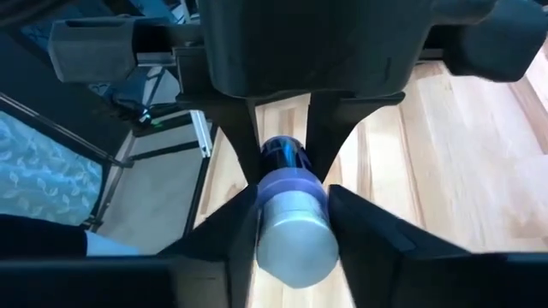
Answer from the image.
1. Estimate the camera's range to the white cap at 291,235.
9 centimetres.
